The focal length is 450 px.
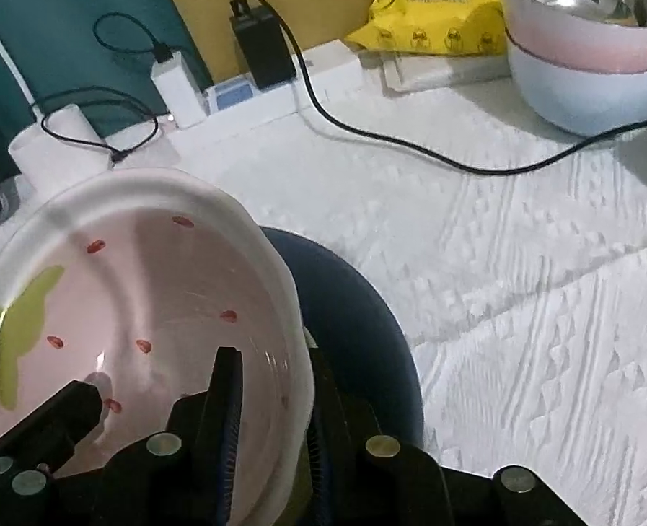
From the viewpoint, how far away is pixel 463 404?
0.184m

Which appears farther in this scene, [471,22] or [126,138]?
[126,138]

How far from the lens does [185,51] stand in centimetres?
40.0

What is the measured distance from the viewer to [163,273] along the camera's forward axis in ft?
0.480

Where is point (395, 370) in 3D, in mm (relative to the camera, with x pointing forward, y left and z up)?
(117, -20, -29)

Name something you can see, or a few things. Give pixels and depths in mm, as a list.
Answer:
- tabletop [600, 385]: 167 mm
- dark blue round plate [376, 349]: 123 mm

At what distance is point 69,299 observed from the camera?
0.454ft

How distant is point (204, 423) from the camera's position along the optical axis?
8.8 cm

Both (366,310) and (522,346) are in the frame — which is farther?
(522,346)

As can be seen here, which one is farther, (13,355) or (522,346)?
(522,346)

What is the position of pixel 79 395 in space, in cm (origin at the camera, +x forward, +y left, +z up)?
(12.4, 7.7, -4.4)

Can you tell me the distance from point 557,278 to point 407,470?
17.3 centimetres

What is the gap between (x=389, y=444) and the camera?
0.272ft

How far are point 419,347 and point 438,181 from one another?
0.117 metres

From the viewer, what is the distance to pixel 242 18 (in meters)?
0.325

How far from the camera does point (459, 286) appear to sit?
0.223m

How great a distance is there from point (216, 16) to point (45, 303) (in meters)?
0.333

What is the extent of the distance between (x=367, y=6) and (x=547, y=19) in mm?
231
